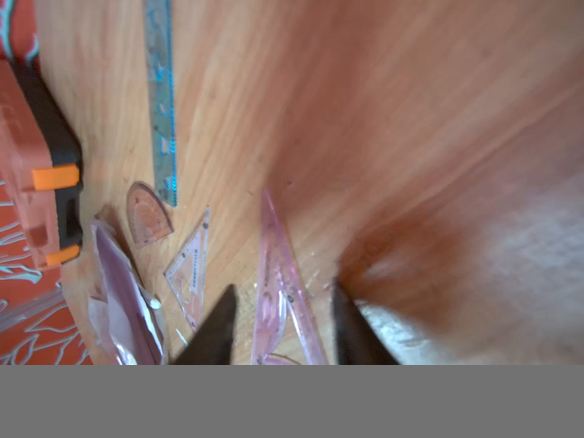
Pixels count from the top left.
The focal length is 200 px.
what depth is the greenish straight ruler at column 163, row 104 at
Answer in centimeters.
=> 14.7
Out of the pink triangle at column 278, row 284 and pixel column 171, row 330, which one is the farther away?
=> pixel column 171, row 330
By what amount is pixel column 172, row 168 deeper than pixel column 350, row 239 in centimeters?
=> 6.8
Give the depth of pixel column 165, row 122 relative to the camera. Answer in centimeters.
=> 15.0
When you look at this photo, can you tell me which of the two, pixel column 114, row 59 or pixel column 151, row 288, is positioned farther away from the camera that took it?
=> pixel column 151, row 288
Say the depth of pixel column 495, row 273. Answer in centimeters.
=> 6.5
